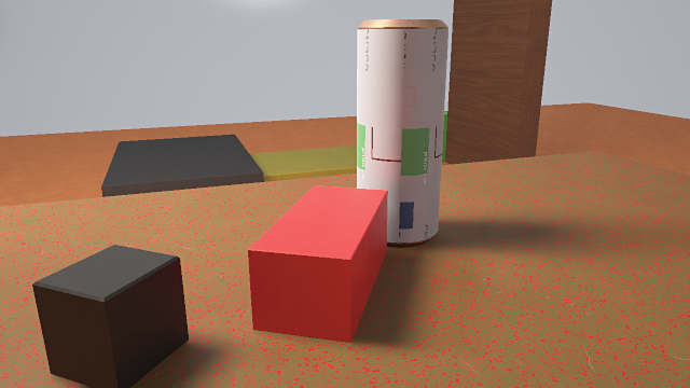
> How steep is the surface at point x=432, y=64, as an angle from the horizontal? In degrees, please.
90°
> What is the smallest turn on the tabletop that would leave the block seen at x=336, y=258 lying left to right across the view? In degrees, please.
77°
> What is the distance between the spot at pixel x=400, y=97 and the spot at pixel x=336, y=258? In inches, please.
4.6 in
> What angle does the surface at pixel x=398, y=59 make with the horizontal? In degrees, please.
90°
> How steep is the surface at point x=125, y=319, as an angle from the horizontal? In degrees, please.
90°
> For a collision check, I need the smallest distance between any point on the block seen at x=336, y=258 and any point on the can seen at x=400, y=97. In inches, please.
0.2 in
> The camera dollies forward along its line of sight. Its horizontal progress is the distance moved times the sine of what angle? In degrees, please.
73°
